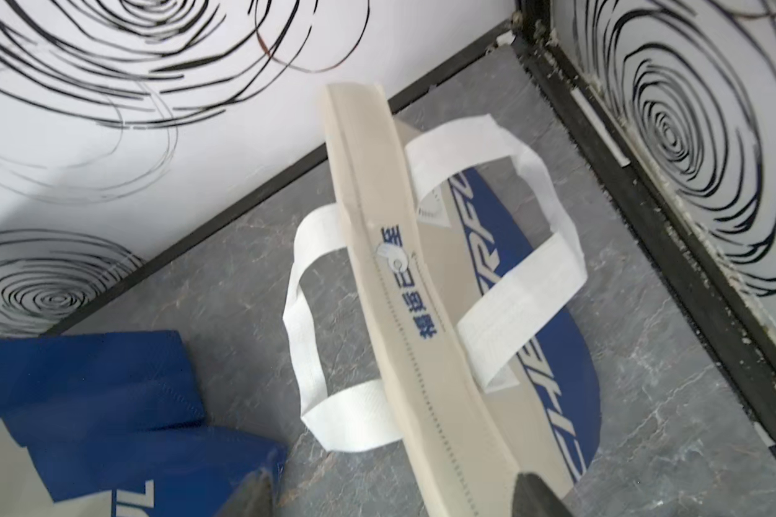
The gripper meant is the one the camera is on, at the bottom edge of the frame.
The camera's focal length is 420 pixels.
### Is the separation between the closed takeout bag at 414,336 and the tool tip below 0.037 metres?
No.

